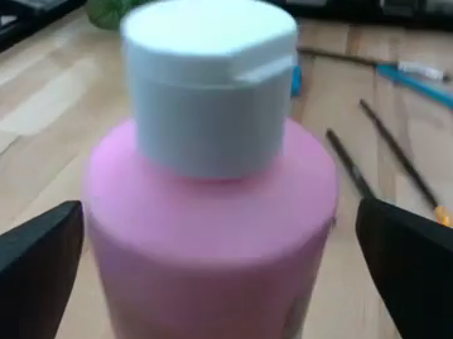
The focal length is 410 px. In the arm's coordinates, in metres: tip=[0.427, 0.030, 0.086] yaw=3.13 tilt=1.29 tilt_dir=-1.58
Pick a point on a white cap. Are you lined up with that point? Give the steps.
White cap: pixel (210, 42)
Where the gripper would land, going straight down: below the picture
Error right in the picture ≈ -0.006 m
Error up in the picture ≈ -0.023 m, after correcting for the viewing angle (in raw pixels, the point is above the landing spot)
Picture right, in the arm's axes = (cos(yaw), sin(yaw)) = (cos(3.13), sin(3.13)) = (-1.000, 0.012)
Picture up, in the arm's axes = (-sin(yaw), cos(yaw)) = (-0.012, -1.000)
Move = error right × picture right + error up × picture up = -0.006 × (-1.000, 0.012) + (-0.023) × (-0.012, -1.000) = (0.006, 0.023) m
New position = tip + move = (0.427, 0.030) + (0.006, 0.023) = (0.433, 0.053) m
Length of the move = √(0.006² + 0.023²) = 0.024 m
Lined up (within 0.02 m)? 0.024 ≥ 0.02, so no
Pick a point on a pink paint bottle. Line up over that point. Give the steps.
Pink paint bottle: pixel (212, 184)
Where the gripper would land, going straight down: below the picture
Error right in the picture ≈ -0.005 m
Error up in the picture ≈ -0.027 m, after correcting for the viewing angle (in raw pixels, the point is above the landing spot)
Picture right, in the arm's axes = (cos(yaw), sin(yaw)) = (cos(3.13), sin(3.13)) = (-1.000, 0.012)
Picture up, in the arm's axes = (-sin(yaw), cos(yaw)) = (-0.012, -1.000)
Move = error right × picture right + error up × picture up = -0.005 × (-1.000, 0.012) + (-0.027) × (-0.012, -1.000) = (0.005, 0.027) m
New position = tip + move = (0.427, 0.030) + (0.005, 0.027) = (0.432, 0.057) m
Length of the move = √(0.005² + 0.027²) = 0.027 m
Already lined up (within 0.02 m)? 0.027 ≥ 0.02, so no
